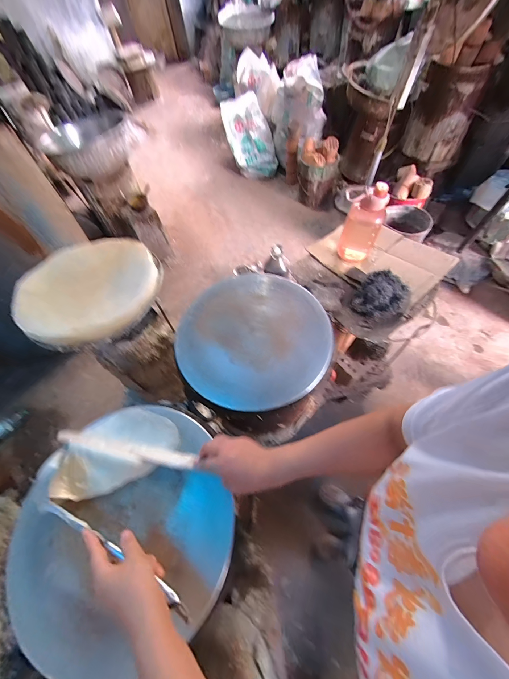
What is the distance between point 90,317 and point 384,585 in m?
0.719

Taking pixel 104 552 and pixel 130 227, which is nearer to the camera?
pixel 104 552

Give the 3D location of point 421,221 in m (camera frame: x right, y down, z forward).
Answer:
(1.047, -0.740, 1.650)

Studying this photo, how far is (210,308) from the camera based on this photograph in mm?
686

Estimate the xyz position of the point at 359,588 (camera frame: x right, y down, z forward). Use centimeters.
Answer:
(10.8, 25.5, 27.0)

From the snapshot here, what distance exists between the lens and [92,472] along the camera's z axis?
46.4 centimetres

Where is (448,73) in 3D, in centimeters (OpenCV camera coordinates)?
(113.2, -155.2, 153.8)

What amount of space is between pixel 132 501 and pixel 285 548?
0.974 meters

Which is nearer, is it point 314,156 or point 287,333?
point 287,333

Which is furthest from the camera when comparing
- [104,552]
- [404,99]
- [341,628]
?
[404,99]

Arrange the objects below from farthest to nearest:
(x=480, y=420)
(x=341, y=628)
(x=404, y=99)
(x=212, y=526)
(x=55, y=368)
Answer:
(x=404, y=99) > (x=55, y=368) > (x=341, y=628) > (x=212, y=526) > (x=480, y=420)

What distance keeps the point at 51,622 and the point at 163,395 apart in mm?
763

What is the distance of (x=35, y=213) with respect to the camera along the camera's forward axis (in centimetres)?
121.9

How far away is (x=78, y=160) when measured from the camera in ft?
5.196

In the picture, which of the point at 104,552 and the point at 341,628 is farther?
the point at 341,628

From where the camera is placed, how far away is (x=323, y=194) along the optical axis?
2.341 meters

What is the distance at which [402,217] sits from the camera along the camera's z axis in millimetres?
1695

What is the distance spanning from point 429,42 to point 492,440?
7.496ft

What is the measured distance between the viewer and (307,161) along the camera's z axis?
215.4 cm

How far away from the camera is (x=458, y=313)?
1.631m

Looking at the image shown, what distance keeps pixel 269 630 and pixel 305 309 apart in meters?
0.897

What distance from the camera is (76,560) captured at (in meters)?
0.426

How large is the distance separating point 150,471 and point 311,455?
11.51 inches
